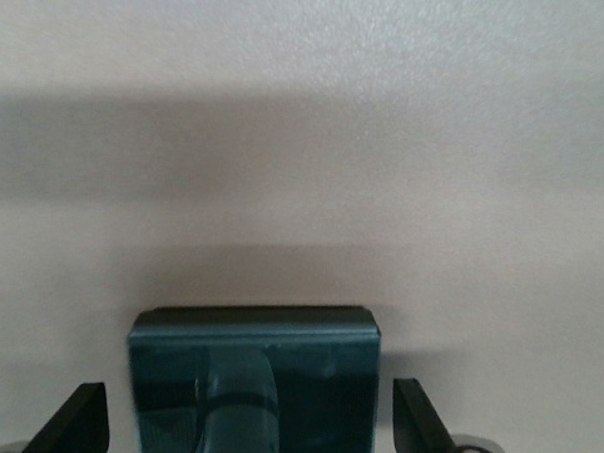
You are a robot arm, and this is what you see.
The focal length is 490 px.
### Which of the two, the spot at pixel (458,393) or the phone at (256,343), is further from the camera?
The spot at pixel (458,393) is the more distant one.

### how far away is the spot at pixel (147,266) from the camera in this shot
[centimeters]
The depth is 13.7 cm.

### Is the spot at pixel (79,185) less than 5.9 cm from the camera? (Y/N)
N.

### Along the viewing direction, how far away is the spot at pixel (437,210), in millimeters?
Approximately 138 mm.

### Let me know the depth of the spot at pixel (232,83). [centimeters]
Roughly 12.4 cm.

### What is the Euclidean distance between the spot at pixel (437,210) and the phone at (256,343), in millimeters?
I'd say 62 mm.

